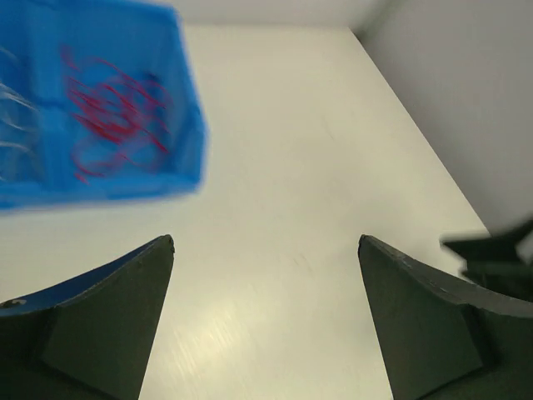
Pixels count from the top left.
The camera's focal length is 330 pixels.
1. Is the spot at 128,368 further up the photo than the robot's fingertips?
No.
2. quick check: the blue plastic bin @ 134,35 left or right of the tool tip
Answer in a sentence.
Horizontally, the blue plastic bin @ 134,35 is offset from the gripper to the left.
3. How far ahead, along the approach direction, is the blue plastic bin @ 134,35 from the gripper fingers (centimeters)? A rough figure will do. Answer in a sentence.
The blue plastic bin @ 134,35 lies ahead of the gripper tips, along the gripper axis, by 38 cm.
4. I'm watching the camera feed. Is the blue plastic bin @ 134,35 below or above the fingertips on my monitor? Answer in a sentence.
The blue plastic bin @ 134,35 appears above the fingertips in the photo.
